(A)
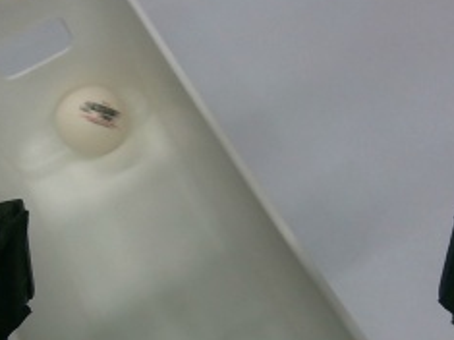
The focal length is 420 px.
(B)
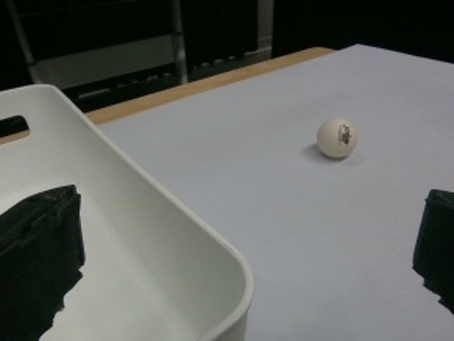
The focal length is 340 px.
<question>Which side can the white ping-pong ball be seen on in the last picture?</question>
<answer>right</answer>
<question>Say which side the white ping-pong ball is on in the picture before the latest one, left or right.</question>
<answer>left</answer>
